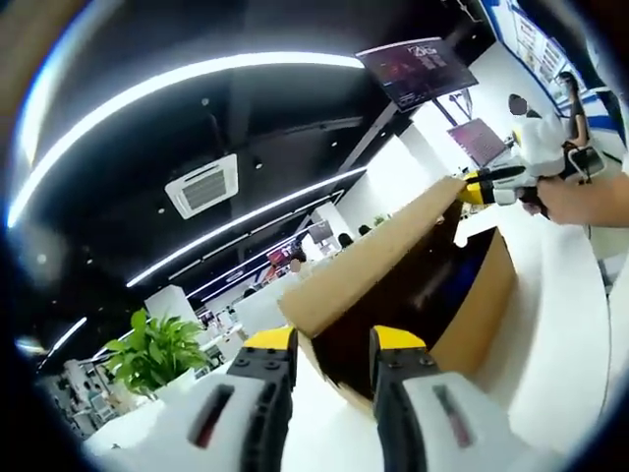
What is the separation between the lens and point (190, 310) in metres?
3.96

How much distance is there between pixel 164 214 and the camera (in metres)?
2.19

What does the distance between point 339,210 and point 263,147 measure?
3256 mm

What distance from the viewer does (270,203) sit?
415.7cm

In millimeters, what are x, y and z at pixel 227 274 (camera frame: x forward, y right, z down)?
(4931, -2694, 933)

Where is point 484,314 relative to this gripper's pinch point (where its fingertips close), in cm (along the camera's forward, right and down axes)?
(4.5, 17.1, 3.1)

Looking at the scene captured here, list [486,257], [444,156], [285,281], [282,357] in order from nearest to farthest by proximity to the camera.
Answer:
[282,357]
[486,257]
[285,281]
[444,156]

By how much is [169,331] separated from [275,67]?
240.9 cm

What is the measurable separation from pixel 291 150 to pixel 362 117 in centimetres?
155.0

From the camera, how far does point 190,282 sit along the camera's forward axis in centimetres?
448.0

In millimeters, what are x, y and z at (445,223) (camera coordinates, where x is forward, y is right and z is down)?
(312, 197, -27)

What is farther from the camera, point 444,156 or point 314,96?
point 444,156

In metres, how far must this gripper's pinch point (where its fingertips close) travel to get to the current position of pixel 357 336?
0.16

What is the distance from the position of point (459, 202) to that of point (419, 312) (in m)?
0.18

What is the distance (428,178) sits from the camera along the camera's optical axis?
4.13 meters

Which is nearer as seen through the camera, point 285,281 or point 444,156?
point 285,281

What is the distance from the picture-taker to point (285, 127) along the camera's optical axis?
2582mm

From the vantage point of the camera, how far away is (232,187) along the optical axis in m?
2.66

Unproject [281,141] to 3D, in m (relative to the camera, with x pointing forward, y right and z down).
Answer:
(2.798, -0.722, -1.469)

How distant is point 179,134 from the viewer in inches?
59.31

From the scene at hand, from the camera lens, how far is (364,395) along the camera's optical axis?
0.12m

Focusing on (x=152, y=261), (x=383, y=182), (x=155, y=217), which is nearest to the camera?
(x=155, y=217)

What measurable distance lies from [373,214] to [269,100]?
4115 millimetres

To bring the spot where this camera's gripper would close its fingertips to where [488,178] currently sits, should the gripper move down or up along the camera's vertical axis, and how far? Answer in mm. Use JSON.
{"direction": "up", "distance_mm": 141}

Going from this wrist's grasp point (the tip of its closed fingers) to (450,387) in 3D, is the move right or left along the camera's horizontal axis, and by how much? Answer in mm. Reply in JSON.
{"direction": "right", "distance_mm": 44}

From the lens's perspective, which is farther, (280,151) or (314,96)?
(280,151)

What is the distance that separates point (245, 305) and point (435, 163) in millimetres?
4430
